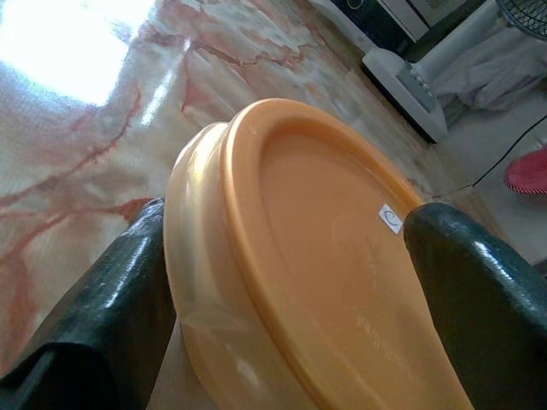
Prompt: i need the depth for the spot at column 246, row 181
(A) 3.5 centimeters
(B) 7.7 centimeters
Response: B

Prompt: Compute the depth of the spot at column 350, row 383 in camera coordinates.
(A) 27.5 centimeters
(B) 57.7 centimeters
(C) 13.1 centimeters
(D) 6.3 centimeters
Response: D

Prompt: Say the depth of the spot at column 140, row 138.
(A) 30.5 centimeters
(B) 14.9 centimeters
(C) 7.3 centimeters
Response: B

